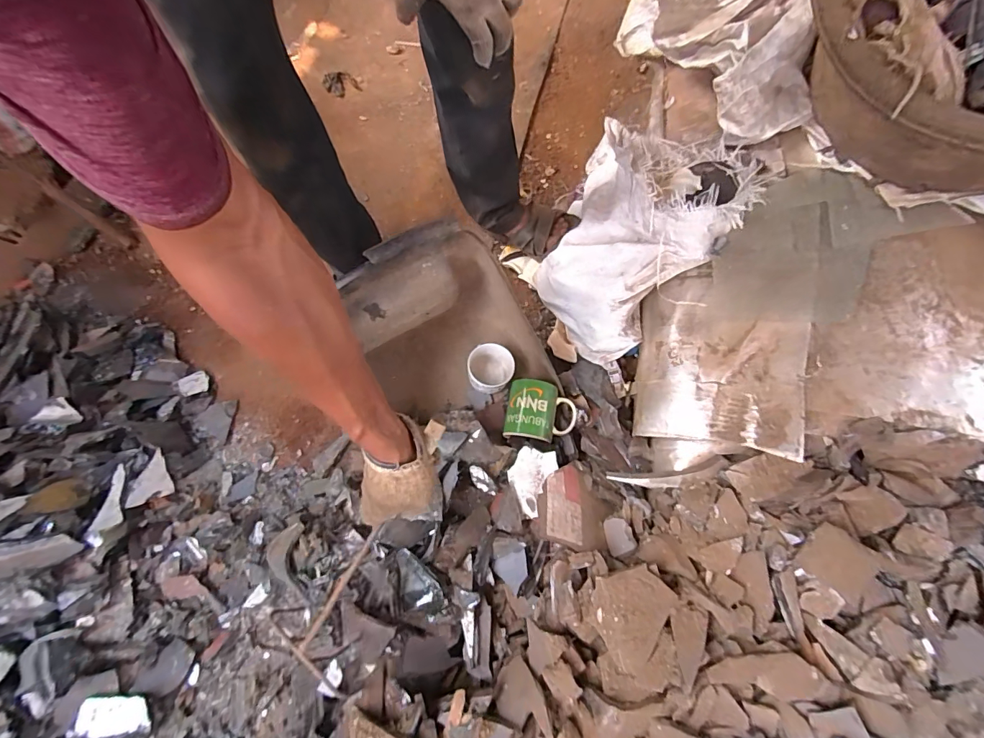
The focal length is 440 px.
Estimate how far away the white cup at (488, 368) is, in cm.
79.3
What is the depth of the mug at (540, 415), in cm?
74.9
